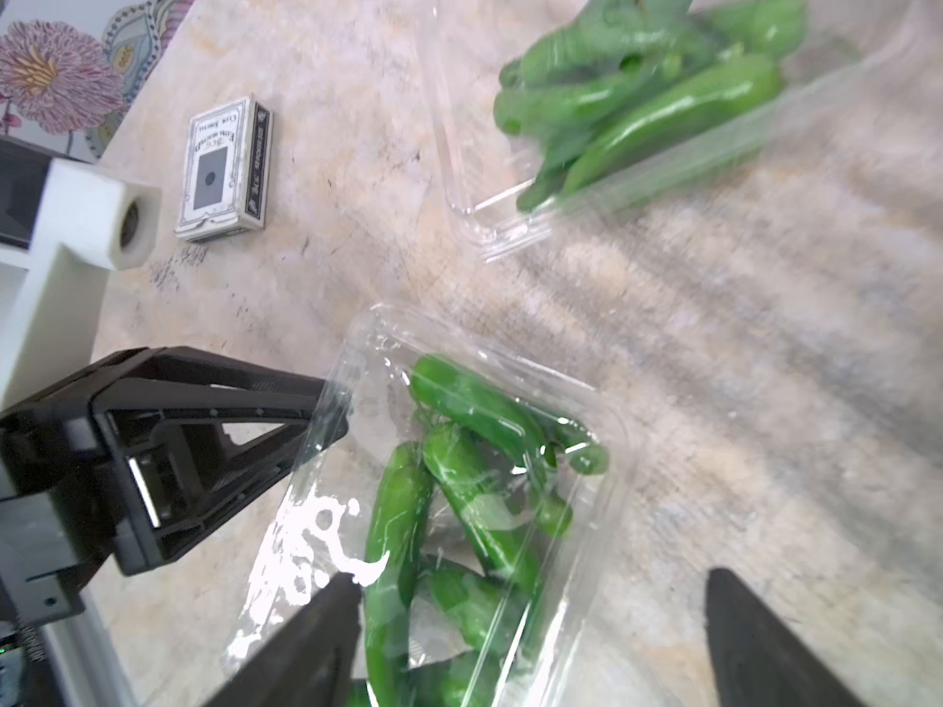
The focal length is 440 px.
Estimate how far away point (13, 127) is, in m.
0.39
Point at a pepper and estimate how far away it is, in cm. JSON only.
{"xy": [738, 83], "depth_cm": 16.2}
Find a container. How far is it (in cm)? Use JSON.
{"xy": [318, 534], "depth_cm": 25.3}
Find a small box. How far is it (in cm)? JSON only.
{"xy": [230, 132], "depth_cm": 30.3}
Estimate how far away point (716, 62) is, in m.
0.17
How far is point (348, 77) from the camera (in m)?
0.30
